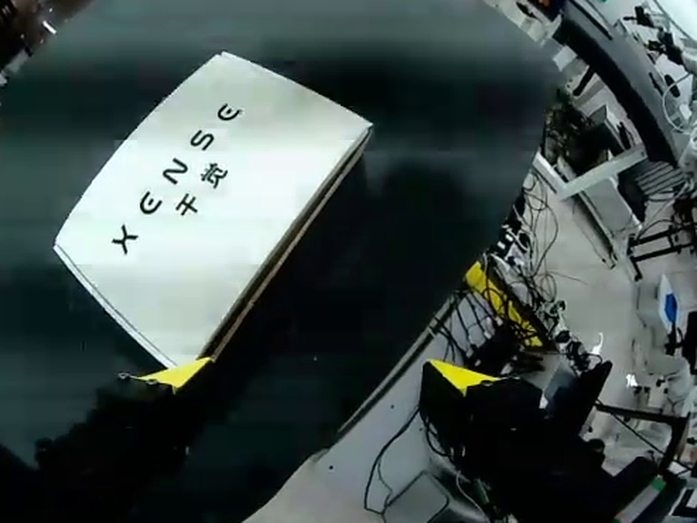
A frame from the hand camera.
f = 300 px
What's the depth of the box located at <207, 201> in this frame? Measure in millimetres. Return JSON.
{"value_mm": 158}

If you measured straight from the spot at <419, 317> to the box located at <207, 201> with a ruler, what would you get? Measure in millimetres. Return JSON.
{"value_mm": 165}

Which is further off, the spot at <438, 474> or the spot at <222, 190>? Return JSON.
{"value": "spot at <438, 474>"}

Measure the straight-line distance from the spot at <477, 102> to the spot at <324, 255>. Measure in millimetres. Return JSON.
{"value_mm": 237}

Please give distance of the spot at <222, 190> from the spot at <438, 474>. Measure in millimetres. Return JSON.
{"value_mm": 1073}

